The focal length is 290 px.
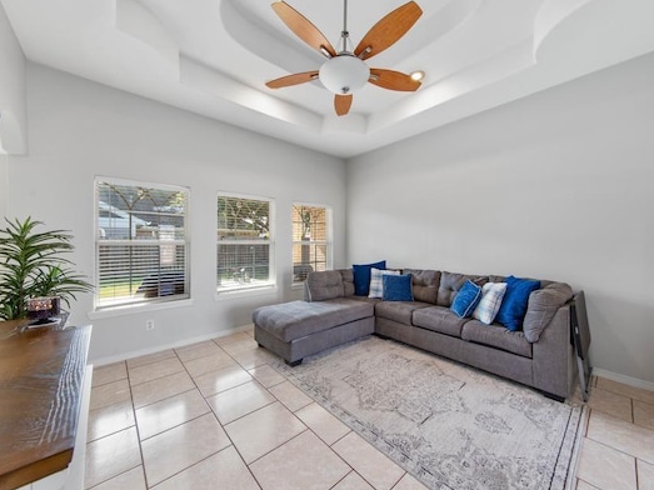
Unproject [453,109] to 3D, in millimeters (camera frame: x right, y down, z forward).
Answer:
(1535, -1635, 3287)

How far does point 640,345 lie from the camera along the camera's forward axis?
235 cm

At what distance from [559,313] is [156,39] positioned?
4.05 metres

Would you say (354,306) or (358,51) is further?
(354,306)

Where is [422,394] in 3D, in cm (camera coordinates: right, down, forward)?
(82, 126, 239)

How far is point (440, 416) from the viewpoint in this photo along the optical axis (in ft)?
6.90

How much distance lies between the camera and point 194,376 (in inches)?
112

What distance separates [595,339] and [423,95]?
316cm

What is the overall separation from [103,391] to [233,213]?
2.37 metres

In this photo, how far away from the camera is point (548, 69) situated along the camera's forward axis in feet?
8.10

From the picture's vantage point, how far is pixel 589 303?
8.59 feet

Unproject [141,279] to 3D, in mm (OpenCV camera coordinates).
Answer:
(-2131, 394, 3500)

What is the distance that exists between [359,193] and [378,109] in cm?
156

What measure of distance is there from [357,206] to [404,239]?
1.20m

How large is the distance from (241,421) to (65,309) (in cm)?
218

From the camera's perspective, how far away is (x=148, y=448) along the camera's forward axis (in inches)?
76.9

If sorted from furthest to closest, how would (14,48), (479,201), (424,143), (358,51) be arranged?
(424,143)
(479,201)
(14,48)
(358,51)

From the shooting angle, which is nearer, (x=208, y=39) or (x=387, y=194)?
(x=208, y=39)

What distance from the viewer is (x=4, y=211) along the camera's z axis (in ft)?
9.01

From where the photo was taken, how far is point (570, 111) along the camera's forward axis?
8.82 ft

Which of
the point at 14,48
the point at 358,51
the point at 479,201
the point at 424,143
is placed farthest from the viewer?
the point at 424,143

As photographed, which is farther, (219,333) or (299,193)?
(299,193)

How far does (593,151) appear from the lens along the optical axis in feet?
8.42
